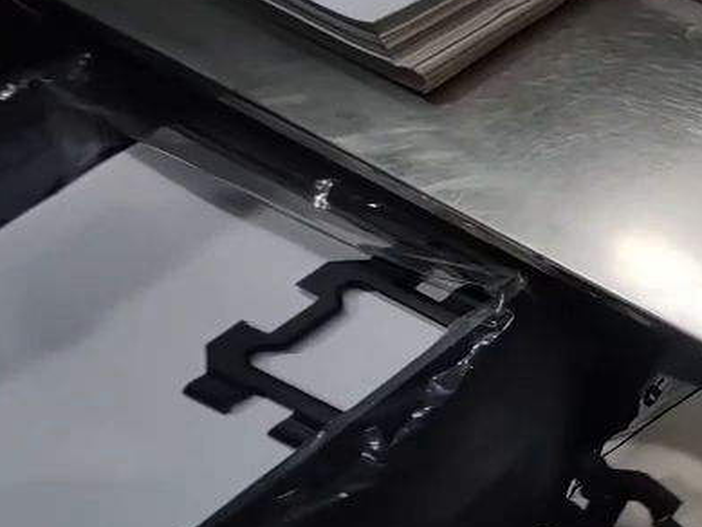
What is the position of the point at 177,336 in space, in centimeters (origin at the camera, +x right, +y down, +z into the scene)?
(-11.3, 7.4, 62.1)

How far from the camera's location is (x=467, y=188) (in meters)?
0.366

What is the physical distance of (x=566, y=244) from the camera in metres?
0.332

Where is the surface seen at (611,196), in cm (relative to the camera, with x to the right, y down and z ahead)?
(10.6, -5.6, 33.3)

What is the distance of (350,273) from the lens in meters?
0.581

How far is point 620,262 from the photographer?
31.5cm

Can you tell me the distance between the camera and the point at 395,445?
43.8 centimetres

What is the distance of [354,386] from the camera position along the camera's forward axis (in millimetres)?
527

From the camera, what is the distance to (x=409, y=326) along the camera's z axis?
1.772 feet

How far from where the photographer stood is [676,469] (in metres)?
0.428

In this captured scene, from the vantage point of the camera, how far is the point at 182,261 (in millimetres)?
648
